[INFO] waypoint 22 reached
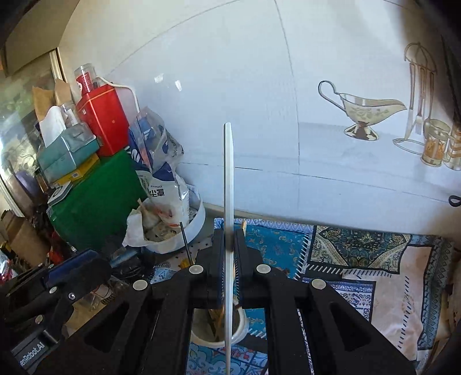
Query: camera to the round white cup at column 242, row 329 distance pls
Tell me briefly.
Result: It's roughly 19.1 cm from the lens.
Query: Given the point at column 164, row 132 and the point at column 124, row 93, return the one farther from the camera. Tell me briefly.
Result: My answer is the point at column 124, row 93.
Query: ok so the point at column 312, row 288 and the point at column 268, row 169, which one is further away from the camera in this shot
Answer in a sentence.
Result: The point at column 268, row 169 is the more distant one.
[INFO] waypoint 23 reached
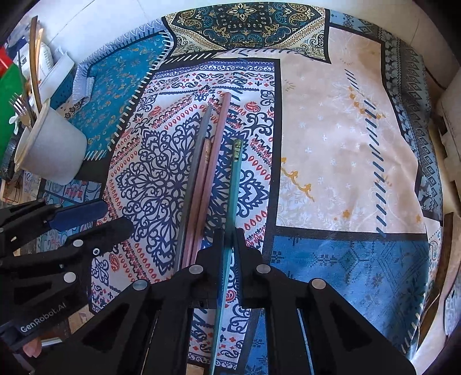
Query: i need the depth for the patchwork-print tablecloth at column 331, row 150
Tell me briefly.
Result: The depth is 13.0 cm.
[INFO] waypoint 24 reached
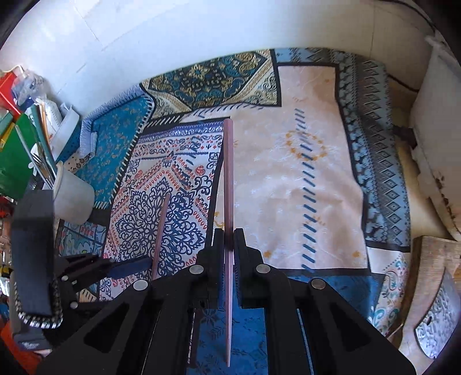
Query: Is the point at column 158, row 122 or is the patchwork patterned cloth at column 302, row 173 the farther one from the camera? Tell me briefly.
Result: The point at column 158, row 122 is deeper.
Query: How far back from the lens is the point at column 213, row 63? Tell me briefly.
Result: It's about 22.1 cm away.
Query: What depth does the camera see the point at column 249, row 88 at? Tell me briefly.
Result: Approximately 25.2 cm.
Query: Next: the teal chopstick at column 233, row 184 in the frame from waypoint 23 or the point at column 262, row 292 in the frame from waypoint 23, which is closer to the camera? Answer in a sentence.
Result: The point at column 262, row 292 in the frame from waypoint 23 is nearer the lens.
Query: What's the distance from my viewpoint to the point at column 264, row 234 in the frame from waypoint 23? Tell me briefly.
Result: That's 12.3 cm.
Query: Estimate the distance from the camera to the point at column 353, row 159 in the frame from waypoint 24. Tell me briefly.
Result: Estimated at 17.2 cm.
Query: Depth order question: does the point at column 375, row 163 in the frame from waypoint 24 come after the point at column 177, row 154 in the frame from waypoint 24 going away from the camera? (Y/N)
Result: N
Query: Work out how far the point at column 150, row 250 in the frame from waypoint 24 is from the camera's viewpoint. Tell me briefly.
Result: That's 19.5 cm.
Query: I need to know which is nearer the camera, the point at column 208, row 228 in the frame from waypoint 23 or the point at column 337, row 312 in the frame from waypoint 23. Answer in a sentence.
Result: The point at column 337, row 312 in the frame from waypoint 23 is closer.
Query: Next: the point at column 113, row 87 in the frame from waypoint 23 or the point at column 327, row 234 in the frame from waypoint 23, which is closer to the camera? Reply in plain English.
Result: the point at column 327, row 234 in the frame from waypoint 23
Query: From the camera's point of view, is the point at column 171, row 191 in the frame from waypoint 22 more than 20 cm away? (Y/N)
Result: Y
